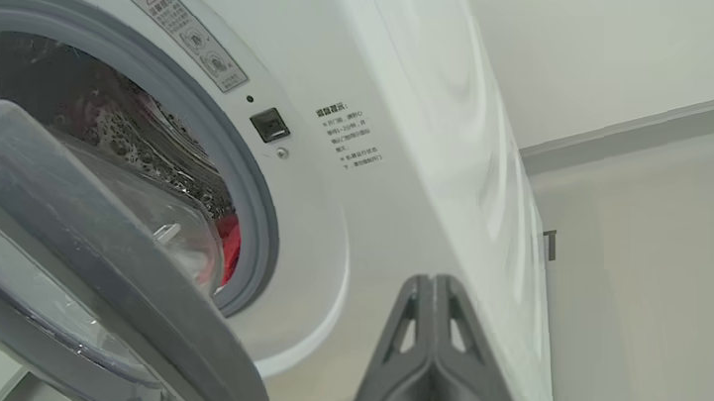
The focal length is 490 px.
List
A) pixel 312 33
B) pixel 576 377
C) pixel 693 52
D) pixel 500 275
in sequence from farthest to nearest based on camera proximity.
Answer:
pixel 693 52 > pixel 576 377 > pixel 500 275 > pixel 312 33

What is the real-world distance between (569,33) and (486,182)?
1.601 ft

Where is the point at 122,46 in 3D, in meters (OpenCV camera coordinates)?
(-0.156, -0.101, 0.367)

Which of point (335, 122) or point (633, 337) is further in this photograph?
point (633, 337)

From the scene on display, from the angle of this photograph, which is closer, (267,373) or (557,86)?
(267,373)

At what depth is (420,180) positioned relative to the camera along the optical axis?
35.0 cm

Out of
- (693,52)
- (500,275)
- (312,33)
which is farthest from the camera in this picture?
(693,52)

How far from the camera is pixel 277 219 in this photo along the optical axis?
0.416 m

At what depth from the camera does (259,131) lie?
379mm

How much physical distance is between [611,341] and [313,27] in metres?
0.559

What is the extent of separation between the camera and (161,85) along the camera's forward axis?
14.74 inches

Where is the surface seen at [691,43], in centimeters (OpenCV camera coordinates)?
(55.1, -26.3, 79.3)

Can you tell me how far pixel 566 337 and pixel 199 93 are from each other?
22.09 inches

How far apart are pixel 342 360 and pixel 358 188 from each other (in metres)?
0.202

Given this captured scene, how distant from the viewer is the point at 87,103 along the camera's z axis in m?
0.598

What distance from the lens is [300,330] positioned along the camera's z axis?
48.0 centimetres

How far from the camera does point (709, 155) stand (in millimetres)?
849

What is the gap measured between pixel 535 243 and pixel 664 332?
22.8cm

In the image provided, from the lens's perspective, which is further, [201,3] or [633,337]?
[633,337]

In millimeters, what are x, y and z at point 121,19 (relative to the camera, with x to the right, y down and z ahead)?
(-152, -116, 360)

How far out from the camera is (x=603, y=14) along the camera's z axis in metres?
0.806

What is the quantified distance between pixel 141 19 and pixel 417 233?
0.232 m

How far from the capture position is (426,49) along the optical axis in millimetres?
391
